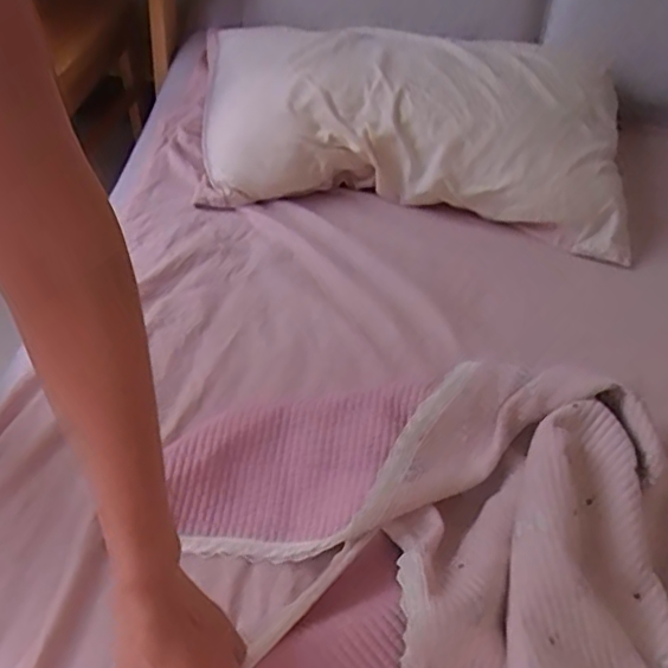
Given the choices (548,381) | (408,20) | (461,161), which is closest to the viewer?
(548,381)

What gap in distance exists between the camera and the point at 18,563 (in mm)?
642

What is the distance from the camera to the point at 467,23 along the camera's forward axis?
3.682ft

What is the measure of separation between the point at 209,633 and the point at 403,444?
26.7cm

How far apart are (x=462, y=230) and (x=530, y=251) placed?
0.102m

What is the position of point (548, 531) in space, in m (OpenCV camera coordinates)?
(0.190, 0.174, 0.601)

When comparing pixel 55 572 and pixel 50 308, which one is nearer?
pixel 50 308

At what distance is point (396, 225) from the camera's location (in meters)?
1.000

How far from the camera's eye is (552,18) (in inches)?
43.25

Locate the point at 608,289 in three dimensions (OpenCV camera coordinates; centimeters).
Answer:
(39.0, -6.3, 97.0)

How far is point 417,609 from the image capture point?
1.790ft

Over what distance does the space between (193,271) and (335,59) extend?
0.370 meters

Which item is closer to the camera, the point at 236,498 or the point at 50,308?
the point at 50,308

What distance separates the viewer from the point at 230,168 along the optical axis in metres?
0.993

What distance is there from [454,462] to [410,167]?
450 mm

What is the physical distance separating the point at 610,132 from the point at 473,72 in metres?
0.222

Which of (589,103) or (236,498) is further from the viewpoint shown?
(589,103)

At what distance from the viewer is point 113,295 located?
1.252 feet

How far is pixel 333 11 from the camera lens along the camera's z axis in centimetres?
116.2

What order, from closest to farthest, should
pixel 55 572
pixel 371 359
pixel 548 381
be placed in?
pixel 55 572 < pixel 548 381 < pixel 371 359

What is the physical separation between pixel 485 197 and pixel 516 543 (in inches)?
21.22

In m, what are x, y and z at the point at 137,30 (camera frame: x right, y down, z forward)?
(-0.344, -0.532, 1.195)

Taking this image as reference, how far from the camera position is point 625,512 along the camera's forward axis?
0.650 m
